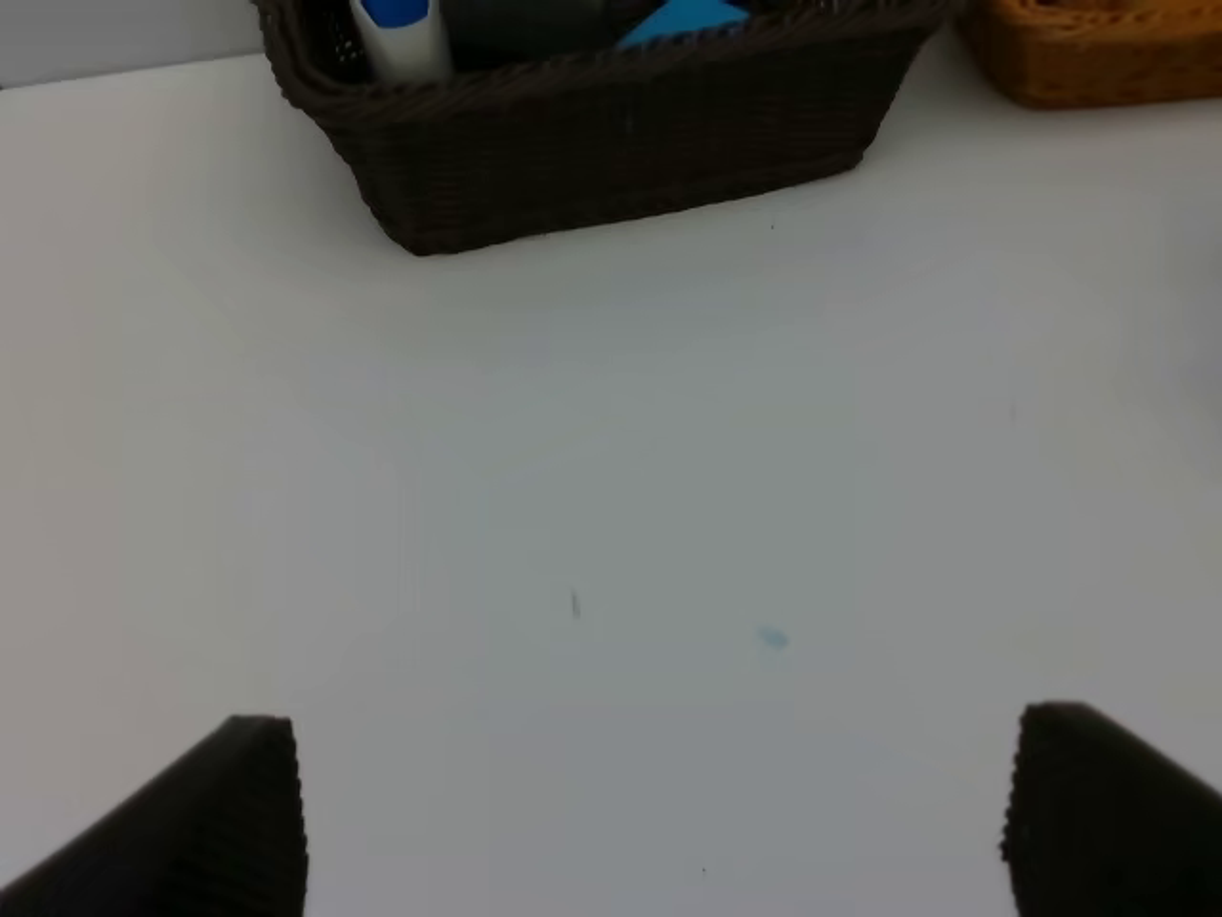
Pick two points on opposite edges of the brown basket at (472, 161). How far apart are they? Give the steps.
Physical size: about 24.6 cm
Edges: (321, 127), (877, 127)
Apparent size = 877 - 321 = 556 px
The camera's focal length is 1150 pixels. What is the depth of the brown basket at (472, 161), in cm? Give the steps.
Depth = focal length * physical size / apparent size = 1150 * 24.6 / 556 = 50.9 cm
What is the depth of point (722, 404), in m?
0.475
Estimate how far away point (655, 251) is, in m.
0.527
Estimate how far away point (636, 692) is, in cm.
39.7
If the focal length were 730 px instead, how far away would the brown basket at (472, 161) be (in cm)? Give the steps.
Depth = focal length * physical size / apparent size = 730 * 24.6 / 556 = 32.3 cm
